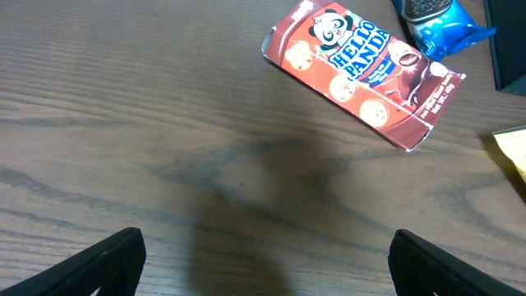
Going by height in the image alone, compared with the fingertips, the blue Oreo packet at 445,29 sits higher.
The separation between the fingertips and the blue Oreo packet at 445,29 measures 241 mm.
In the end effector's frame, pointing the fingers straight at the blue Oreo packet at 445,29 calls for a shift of 152 mm right and 65 mm up.
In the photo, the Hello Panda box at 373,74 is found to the right of the gripper.
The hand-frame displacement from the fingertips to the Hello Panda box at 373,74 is 81 mm right, 35 mm up and 132 mm forward.
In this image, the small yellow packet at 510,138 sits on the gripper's right.
